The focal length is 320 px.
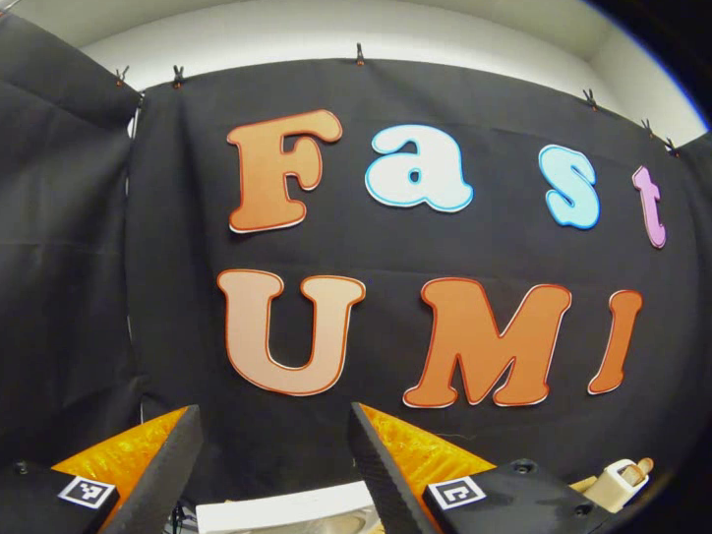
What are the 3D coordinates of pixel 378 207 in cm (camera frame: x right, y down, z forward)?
(5.1, -14.4, 66.2)

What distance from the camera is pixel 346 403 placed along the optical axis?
623 millimetres

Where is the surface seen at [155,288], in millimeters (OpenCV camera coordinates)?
(-514, 62, 694)

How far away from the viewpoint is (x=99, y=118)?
56.3 cm

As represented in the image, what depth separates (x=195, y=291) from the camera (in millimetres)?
720

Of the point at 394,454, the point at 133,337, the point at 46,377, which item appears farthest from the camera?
the point at 133,337

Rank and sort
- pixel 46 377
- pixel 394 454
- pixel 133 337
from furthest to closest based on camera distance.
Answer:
pixel 133 337, pixel 46 377, pixel 394 454

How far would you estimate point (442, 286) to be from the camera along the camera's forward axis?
61.8 cm

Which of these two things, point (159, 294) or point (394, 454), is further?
point (159, 294)

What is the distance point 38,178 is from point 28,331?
382 millimetres

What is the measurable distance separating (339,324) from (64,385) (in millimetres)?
638

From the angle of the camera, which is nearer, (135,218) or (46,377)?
(46,377)

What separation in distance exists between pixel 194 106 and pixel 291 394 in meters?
0.94

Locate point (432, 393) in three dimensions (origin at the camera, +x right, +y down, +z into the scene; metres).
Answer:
(0.172, 0.290, 0.595)

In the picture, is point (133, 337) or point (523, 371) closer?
point (523, 371)

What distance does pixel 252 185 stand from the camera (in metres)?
0.70

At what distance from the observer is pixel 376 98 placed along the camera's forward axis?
2.300 ft

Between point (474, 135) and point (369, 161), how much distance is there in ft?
0.90

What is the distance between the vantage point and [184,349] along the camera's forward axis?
70.2 centimetres

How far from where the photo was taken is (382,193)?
26.19 inches

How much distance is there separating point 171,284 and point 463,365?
727mm

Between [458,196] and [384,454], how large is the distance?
636 mm

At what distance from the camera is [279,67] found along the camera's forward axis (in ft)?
2.41
